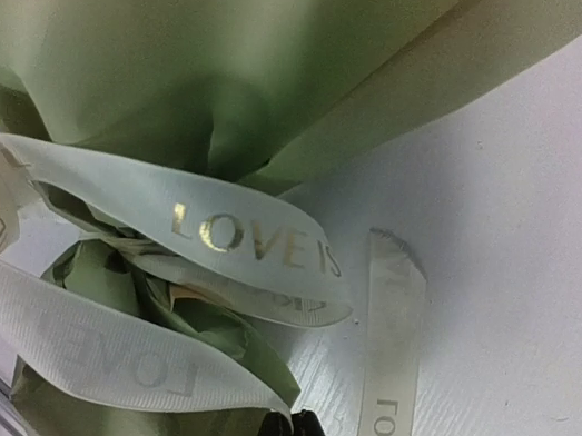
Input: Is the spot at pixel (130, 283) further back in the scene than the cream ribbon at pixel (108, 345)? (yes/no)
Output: Yes.
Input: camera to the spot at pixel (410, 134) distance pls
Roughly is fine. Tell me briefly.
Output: It's roughly 15 centimeters from the lens.
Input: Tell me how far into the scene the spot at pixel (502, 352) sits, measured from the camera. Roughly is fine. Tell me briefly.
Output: Looks like 14 centimeters.
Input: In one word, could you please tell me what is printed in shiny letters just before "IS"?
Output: Love
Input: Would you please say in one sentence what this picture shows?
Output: It shows a close-up of green wrapping material tied with pale ribbon that has lettering on it, resting on a white surface.
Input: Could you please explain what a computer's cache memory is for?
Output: Cache memory keeps frequently used data close to the processor so it can be reached more quickly.
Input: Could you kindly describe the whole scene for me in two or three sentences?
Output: Folded green wrapping material fills the top of the view and gathers again at the lower left, where a pale printed ribbon loops around it. A strip of similar ribbon lies to the right on a white surface. A small dark tip pokes in at the bottom edge.
